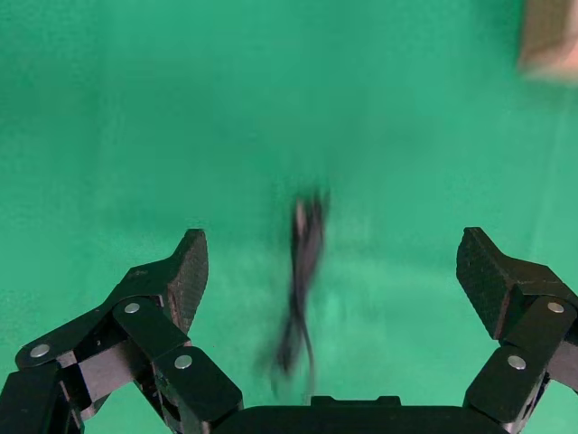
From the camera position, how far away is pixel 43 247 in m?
0.27

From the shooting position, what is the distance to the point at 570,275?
12.08 inches

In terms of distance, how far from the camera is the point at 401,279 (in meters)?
0.30

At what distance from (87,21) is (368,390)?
1.066ft

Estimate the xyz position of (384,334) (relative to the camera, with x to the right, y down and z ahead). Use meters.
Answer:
(0.074, 0.091, 0.299)

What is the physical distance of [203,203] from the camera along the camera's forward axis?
0.27 m

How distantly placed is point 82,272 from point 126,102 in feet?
0.39

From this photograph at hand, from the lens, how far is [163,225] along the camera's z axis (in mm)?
274

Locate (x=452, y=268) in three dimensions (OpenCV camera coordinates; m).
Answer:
(0.127, 0.040, 0.298)

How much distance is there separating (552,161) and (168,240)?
0.969 ft

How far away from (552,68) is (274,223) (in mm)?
239

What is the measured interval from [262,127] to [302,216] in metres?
0.07

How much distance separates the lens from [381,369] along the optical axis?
30.4 cm

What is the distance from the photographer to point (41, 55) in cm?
25.5

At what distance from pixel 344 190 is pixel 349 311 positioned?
9.1 centimetres

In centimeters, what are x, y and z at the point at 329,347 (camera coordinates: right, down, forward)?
(3.1, 9.9, 29.6)

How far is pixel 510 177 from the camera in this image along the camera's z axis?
0.965 feet

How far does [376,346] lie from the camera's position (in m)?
0.30
